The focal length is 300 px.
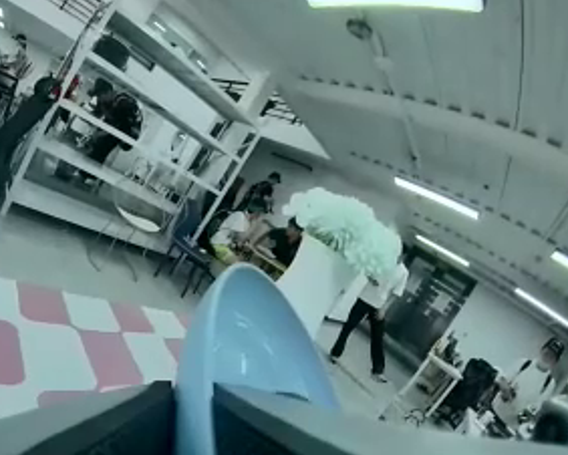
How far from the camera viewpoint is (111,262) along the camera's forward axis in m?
2.31

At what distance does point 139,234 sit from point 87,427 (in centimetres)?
300.2

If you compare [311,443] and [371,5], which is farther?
[371,5]

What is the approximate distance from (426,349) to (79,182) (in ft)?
18.84

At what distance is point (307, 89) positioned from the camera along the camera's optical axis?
376.4 cm

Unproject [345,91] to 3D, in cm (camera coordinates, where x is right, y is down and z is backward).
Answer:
(77.0, -157.6, -354.4)

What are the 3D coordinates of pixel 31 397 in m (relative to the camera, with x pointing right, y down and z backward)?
(-0.194, 0.143, -0.169)

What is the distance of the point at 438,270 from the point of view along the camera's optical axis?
5328 mm

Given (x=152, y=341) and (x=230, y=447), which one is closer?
(x=230, y=447)

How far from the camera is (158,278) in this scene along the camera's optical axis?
104.18 inches

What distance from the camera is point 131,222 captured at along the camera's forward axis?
7.105ft

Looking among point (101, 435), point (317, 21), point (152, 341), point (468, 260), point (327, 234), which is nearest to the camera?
point (101, 435)

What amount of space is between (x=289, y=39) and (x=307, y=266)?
3.44 meters

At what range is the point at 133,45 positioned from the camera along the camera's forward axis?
2.28m

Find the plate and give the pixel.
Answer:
(252, 329)

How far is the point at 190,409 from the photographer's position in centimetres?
8.9

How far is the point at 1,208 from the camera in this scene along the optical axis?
5.259 ft

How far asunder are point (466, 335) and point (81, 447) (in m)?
5.96
